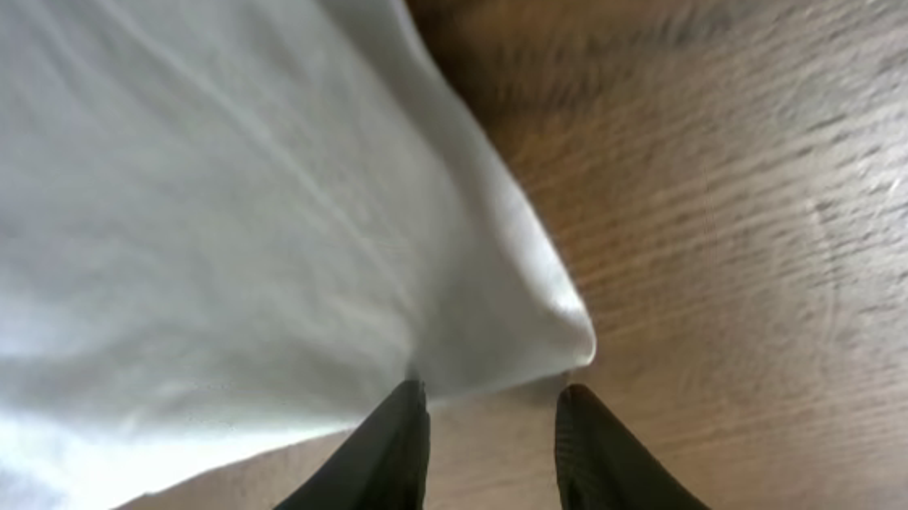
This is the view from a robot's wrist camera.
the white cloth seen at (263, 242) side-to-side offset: 1.5 in to the left
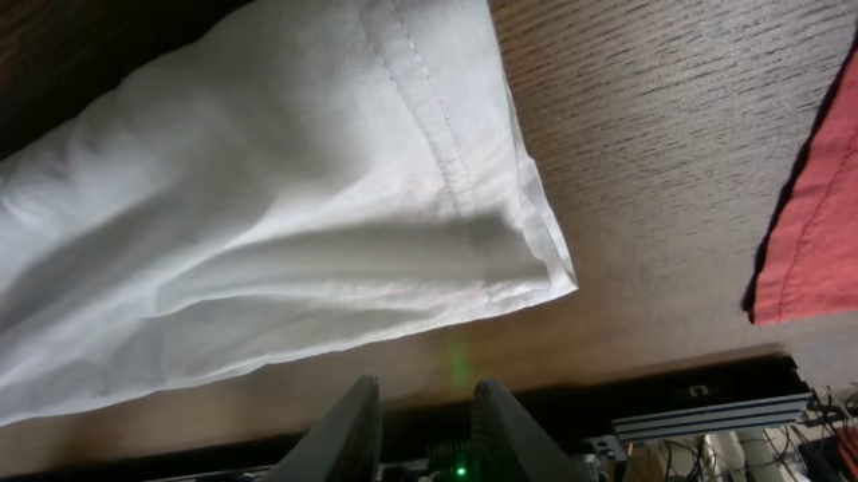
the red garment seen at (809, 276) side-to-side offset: 6.0 in to the right
